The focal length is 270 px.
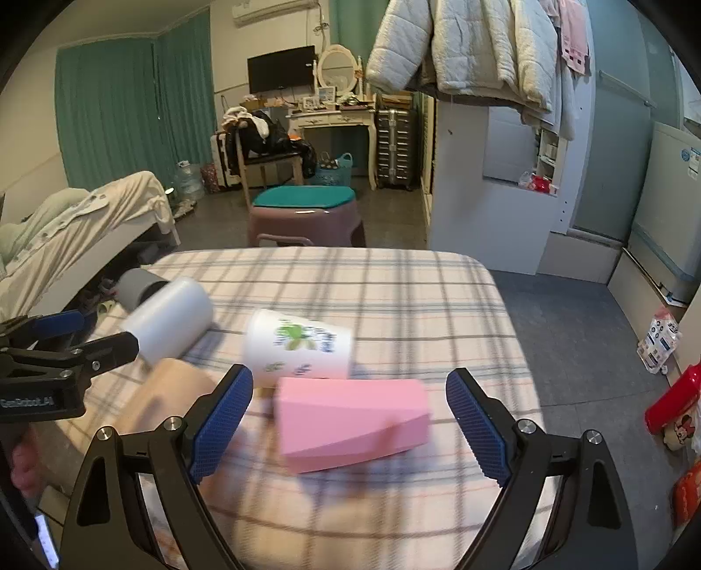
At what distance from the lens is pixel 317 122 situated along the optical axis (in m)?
1.912

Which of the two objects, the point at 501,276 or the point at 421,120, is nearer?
the point at 501,276

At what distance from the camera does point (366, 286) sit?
0.334 meters

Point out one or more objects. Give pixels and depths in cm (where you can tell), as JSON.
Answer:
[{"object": "bed", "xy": [79, 223]}, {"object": "pink faceted cup", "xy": [355, 420], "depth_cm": 14.8}, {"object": "white cabinet", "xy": [503, 175], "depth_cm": 97.1}, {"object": "printed white paper cup", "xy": [299, 351], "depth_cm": 19.1}]

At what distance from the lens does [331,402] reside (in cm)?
15.2

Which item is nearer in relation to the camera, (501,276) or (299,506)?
(299,506)

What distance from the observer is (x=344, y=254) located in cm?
39.2

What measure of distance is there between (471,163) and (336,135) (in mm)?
1645

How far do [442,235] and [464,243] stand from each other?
11.4 cm

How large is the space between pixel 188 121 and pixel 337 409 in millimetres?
3790

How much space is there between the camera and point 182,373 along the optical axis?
6.15 inches

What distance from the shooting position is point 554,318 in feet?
3.085

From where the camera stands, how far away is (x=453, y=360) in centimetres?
24.0

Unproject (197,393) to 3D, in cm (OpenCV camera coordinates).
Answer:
(-10.4, 6.7, 15.4)

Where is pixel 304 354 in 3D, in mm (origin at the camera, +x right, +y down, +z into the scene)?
(-33, 43, 191)

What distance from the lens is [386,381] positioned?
177 millimetres

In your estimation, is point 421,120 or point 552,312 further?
point 421,120

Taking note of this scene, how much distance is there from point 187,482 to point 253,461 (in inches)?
6.12
